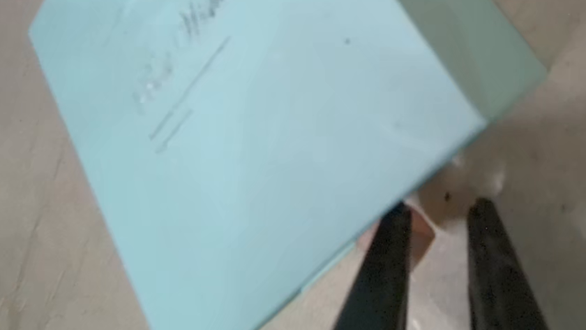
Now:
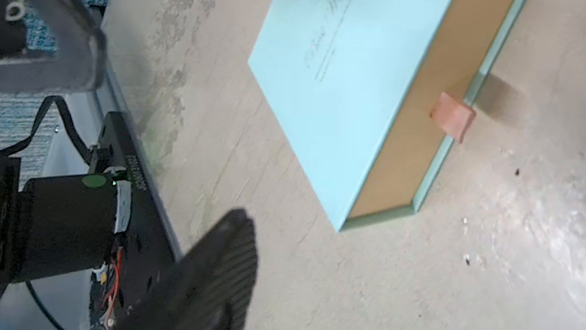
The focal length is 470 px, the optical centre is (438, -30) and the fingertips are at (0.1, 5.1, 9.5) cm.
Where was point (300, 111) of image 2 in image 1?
[126, 197]
